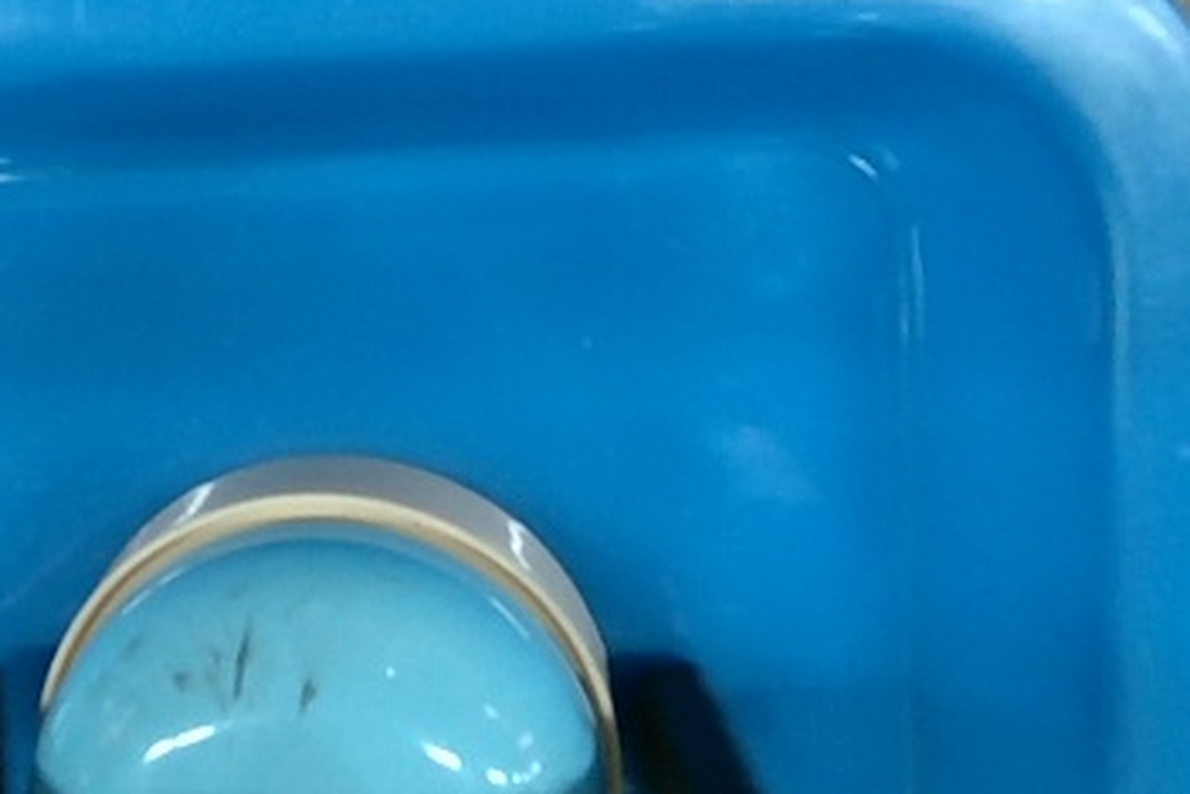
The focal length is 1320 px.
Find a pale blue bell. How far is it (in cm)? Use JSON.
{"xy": [323, 768], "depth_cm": 11.6}
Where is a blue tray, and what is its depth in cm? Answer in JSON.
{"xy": [1008, 259], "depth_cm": 12.6}
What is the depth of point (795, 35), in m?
0.12
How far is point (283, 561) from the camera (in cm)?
12.8
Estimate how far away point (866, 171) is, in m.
0.14
